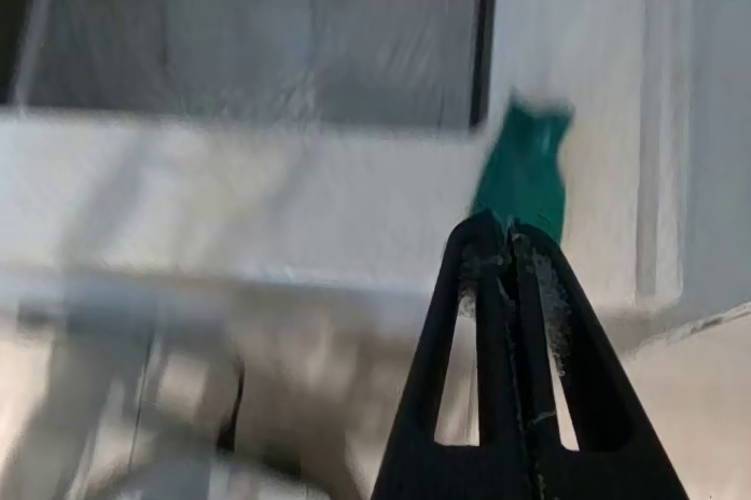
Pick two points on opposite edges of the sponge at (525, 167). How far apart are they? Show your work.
Real size ≈ 5.3 cm
Edges: (486, 160), (561, 174)
Size in the image = √((561 - 486)² + (174 - 160)²) = 76 px
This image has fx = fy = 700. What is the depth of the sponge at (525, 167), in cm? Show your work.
Depth = focal length × real size / size in the image = 700 × 5.3 / 76 = 48.8 cm
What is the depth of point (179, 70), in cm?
69.6
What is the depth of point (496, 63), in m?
0.51
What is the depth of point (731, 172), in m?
0.40
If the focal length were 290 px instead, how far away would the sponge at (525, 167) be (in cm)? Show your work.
Depth = focal length × real size / size in the image = 290 × 5.3 / 76 = 20.2 cm
